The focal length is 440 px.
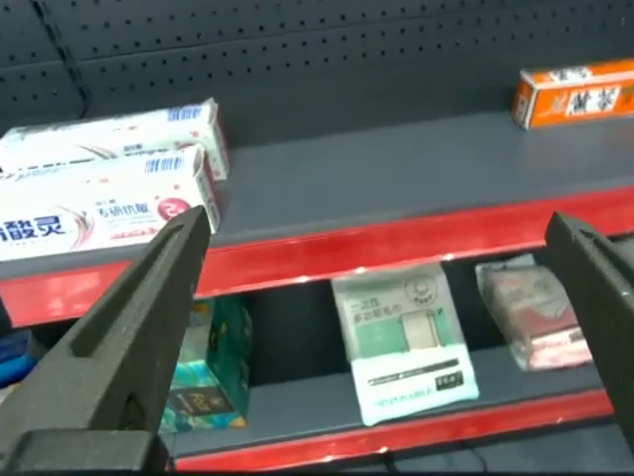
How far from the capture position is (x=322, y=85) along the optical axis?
0.547 m

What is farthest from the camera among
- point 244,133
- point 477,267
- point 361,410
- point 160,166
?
point 477,267

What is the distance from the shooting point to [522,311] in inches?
27.31

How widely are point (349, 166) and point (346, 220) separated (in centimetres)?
8.0

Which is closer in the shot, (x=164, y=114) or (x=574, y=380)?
(x=164, y=114)

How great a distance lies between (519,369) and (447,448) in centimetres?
39.5

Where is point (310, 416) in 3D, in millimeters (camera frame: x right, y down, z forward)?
(-9, 268, 663)

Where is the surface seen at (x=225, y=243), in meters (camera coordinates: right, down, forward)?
(-0.070, 0.004, 0.349)

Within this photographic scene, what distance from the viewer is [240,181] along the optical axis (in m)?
0.407

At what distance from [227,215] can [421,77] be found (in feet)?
1.009

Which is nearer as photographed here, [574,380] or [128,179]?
[128,179]

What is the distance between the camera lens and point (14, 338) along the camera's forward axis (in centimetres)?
67.6

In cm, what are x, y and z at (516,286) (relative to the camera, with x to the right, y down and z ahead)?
(33.9, 8.2, 72.5)

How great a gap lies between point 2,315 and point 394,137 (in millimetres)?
385

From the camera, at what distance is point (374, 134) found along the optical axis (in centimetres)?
44.3

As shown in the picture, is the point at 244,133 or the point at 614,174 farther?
the point at 244,133

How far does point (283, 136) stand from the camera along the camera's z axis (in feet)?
1.529

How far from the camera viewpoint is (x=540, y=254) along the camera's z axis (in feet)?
2.628

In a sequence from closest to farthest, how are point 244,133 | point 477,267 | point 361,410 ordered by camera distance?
point 244,133, point 361,410, point 477,267

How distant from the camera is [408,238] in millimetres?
345

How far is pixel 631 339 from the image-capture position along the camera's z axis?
86 mm

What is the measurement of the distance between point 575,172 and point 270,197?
25.8 cm

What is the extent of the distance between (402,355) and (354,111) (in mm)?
352
